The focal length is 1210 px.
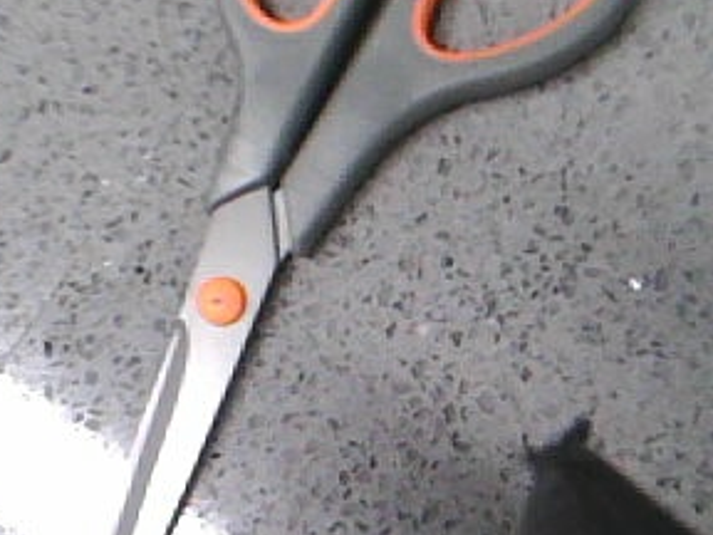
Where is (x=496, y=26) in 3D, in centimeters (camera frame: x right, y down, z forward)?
(2.8, -4.9, 24.8)

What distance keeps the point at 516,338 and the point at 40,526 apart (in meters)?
0.100

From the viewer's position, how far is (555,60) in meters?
0.235

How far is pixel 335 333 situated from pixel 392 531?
39 millimetres

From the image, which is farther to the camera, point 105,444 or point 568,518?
point 105,444

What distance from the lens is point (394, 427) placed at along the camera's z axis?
23.6 cm

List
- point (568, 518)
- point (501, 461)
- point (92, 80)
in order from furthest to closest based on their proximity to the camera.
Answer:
point (92, 80), point (501, 461), point (568, 518)

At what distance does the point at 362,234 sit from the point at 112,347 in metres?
0.056

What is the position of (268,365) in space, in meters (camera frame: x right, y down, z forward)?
(-0.017, 0.019, 0.240)

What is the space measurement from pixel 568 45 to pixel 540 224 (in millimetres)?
35

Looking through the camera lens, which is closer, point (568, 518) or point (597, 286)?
point (568, 518)

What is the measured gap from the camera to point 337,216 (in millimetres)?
244

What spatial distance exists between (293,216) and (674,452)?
83 mm

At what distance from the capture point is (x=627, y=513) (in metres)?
0.101

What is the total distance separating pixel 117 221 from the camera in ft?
0.812

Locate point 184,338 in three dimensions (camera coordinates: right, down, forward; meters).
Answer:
(-0.034, 0.014, 0.238)

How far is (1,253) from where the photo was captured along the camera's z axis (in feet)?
0.815

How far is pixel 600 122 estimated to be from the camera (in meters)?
0.243

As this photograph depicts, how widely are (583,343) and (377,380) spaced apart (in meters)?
0.039

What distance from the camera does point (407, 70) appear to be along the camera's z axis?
9.31 inches

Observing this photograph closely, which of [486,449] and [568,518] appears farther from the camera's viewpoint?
[486,449]

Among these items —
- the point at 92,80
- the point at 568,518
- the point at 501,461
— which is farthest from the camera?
the point at 92,80

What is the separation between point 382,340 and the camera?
23.9 centimetres
